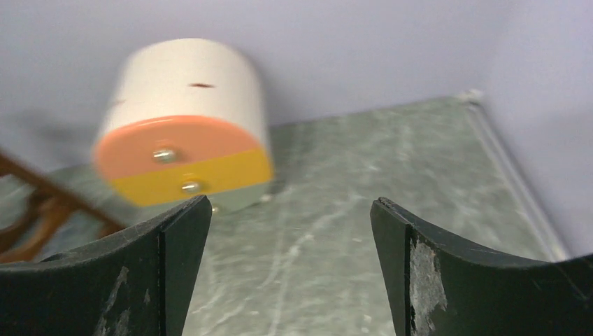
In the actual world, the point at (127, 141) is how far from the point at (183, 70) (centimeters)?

About 11.6cm.

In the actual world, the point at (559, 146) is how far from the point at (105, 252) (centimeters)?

About 57.4cm.

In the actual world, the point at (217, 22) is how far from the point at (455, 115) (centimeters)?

About 47.1cm.

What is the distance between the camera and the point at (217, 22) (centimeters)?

About 46.0cm.

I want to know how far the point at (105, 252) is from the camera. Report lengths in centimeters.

About 7.9cm.

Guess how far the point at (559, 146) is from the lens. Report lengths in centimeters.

About 44.8cm.

